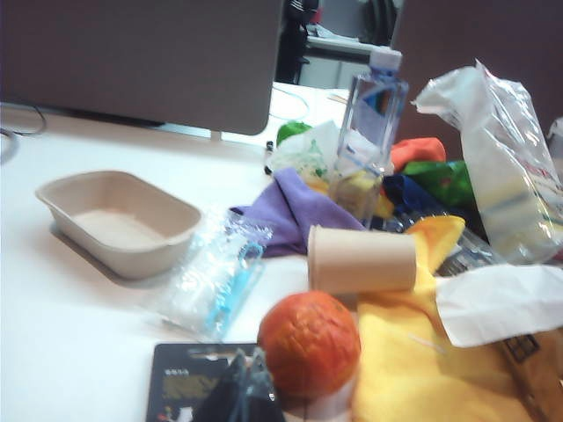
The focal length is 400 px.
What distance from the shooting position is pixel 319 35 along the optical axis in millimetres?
3154

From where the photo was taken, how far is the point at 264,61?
2.272 ft

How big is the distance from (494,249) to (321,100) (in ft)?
2.845

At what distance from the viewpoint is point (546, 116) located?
685 millimetres

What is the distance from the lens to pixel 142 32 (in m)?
0.675

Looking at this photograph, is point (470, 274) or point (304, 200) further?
point (304, 200)

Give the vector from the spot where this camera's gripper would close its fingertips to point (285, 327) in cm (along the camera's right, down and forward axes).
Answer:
(0.7, 4.2, 18.0)

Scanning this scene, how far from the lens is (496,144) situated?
1.583ft

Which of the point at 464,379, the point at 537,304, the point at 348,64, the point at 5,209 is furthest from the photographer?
the point at 348,64

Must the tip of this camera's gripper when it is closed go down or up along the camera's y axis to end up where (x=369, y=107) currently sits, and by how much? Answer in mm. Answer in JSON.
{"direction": "up", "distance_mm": 155}

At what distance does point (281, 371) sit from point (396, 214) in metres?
0.334

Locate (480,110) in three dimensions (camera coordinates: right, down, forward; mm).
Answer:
(245, -130, 513)

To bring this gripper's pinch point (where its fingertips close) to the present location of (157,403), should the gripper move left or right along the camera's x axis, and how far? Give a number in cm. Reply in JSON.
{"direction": "left", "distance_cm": 8.0}

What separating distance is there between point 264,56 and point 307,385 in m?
0.572

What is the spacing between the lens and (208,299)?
34.1 centimetres

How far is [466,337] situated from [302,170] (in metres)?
0.355

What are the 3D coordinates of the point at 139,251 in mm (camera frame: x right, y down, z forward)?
(-133, 35, 355)

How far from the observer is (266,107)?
733 mm

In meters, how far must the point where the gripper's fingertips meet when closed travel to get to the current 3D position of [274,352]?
0.188

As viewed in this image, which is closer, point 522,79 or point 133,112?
point 522,79

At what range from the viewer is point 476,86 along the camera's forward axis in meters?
0.510

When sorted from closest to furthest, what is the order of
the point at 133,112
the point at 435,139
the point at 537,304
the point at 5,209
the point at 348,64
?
the point at 537,304 → the point at 5,209 → the point at 435,139 → the point at 133,112 → the point at 348,64

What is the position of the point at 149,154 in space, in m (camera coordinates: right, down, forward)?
(-0.231, -0.096, 0.665)

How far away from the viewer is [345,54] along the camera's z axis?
3.122 m

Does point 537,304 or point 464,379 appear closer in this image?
point 537,304

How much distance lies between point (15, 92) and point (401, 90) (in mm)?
697

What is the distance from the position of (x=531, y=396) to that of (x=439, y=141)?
400mm
